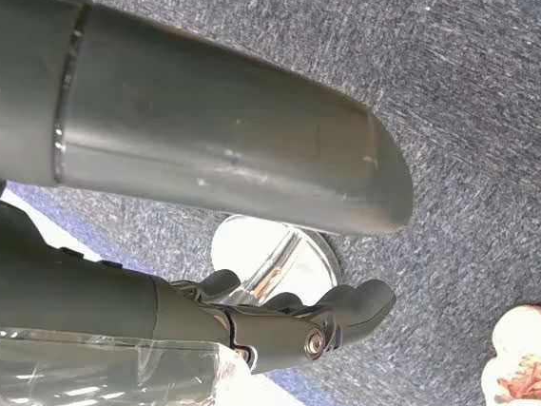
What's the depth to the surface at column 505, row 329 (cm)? I'd say 69.0 cm.
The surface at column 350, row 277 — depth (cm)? The depth is 83.8 cm.
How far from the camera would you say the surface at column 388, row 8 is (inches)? About 22.7 in.
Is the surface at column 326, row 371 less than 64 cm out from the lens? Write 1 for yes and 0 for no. 0
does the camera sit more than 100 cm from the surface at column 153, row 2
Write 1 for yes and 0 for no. 0
